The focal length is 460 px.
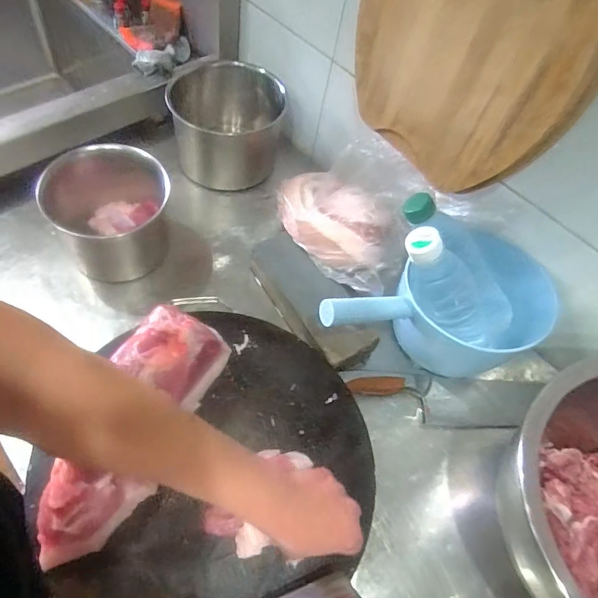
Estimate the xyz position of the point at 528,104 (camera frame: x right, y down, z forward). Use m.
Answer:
(0.188, -0.162, 0.409)

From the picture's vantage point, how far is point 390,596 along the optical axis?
0.473m

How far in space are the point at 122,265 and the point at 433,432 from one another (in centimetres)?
45.3

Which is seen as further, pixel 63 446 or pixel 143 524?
pixel 143 524

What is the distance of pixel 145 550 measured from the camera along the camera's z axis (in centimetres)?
42.3

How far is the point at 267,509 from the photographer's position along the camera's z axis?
345 mm

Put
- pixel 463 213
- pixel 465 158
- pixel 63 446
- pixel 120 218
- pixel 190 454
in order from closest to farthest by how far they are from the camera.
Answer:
pixel 63 446 → pixel 190 454 → pixel 465 158 → pixel 463 213 → pixel 120 218

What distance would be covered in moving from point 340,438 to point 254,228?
1.098 ft

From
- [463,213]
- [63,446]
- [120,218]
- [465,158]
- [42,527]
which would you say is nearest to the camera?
[63,446]

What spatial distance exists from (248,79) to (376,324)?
42.9 cm

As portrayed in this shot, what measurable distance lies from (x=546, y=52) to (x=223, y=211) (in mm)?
458

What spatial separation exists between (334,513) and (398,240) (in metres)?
0.358

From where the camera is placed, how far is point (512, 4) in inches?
15.42

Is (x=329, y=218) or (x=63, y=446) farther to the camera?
(x=329, y=218)

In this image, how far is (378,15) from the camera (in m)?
0.501

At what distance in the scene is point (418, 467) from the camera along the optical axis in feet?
1.794

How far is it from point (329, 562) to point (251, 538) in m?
0.080

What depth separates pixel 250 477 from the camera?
0.341 meters

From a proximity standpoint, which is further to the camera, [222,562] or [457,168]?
[457,168]

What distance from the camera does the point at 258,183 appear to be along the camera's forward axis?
2.423 ft

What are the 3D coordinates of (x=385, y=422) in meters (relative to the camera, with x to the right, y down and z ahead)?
(0.100, 0.148, 0.564)

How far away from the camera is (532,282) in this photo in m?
0.586

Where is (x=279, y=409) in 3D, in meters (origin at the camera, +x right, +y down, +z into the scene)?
(-0.025, 0.123, 0.515)
